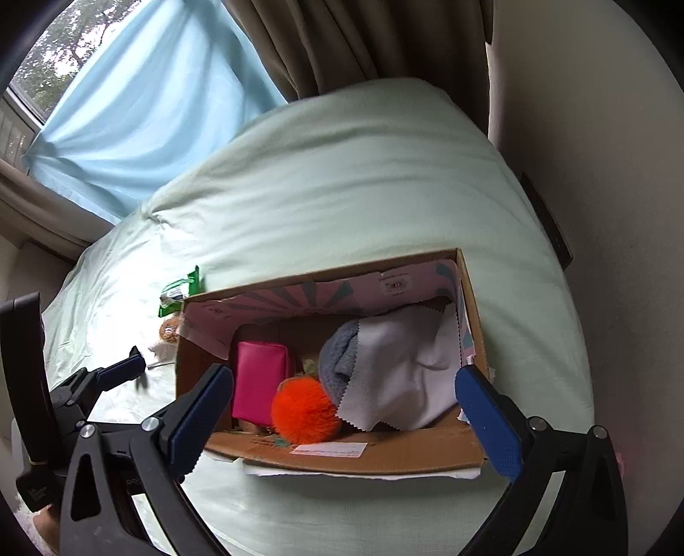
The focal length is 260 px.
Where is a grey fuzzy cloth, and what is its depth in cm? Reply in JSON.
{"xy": [336, 359], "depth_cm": 21.1}
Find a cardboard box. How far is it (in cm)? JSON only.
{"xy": [214, 317], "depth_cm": 29.3}
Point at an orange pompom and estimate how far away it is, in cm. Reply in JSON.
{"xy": [302, 414], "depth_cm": 21.3}
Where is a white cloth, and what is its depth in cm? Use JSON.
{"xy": [407, 363], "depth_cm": 21.8}
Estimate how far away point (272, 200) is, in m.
0.406
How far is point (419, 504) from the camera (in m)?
0.194
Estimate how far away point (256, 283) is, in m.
0.237
